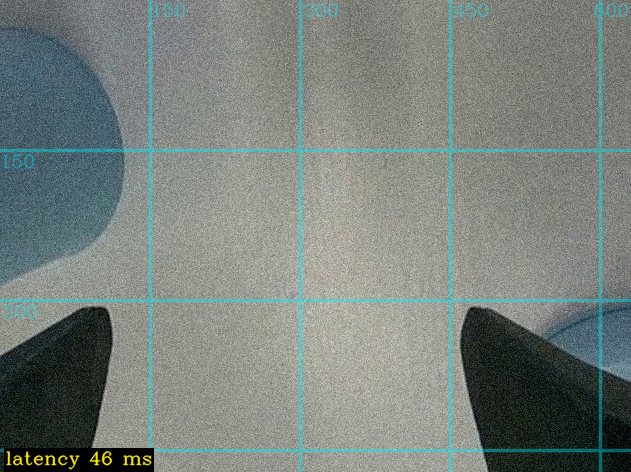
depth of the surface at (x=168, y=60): about 270 mm
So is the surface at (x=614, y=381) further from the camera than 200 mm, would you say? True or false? false
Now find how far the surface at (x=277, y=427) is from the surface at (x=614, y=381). about 216 mm
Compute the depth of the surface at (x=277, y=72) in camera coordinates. about 257 mm
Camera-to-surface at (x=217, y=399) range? about 306 mm
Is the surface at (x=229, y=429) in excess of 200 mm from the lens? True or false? true
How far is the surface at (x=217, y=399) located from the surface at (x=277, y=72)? about 146 mm
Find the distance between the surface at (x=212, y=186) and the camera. about 278 mm
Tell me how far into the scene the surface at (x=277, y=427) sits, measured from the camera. about 299 mm
